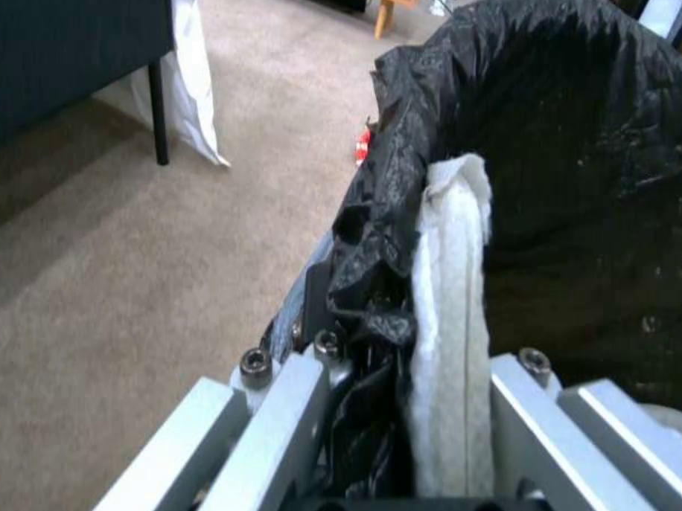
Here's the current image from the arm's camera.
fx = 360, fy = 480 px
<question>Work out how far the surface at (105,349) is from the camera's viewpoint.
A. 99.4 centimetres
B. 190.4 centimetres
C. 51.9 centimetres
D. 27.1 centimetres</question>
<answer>C.</answer>
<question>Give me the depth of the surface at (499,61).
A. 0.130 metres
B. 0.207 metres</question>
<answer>A.</answer>
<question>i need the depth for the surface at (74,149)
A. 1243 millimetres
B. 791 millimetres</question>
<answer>B.</answer>
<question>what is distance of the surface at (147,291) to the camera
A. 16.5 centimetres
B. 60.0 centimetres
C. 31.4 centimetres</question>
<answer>B.</answer>
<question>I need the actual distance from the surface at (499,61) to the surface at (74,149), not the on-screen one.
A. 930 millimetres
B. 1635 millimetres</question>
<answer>A.</answer>
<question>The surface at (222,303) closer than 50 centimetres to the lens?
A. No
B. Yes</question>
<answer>A.</answer>
